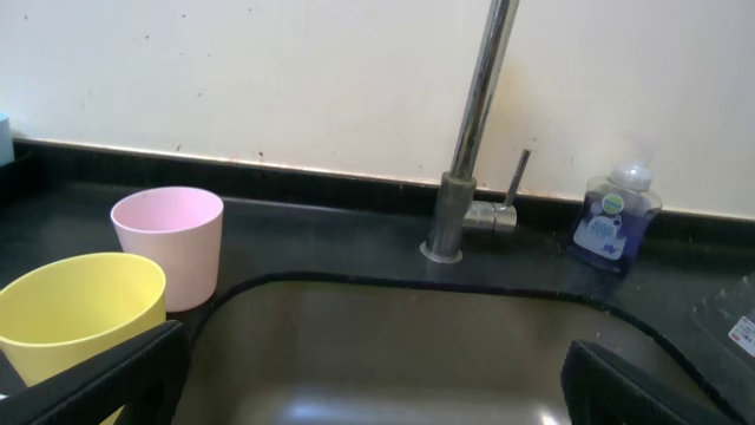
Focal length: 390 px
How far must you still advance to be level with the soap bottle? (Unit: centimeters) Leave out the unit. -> 31.3
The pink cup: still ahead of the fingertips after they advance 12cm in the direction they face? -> Yes
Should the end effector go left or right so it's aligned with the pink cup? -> left
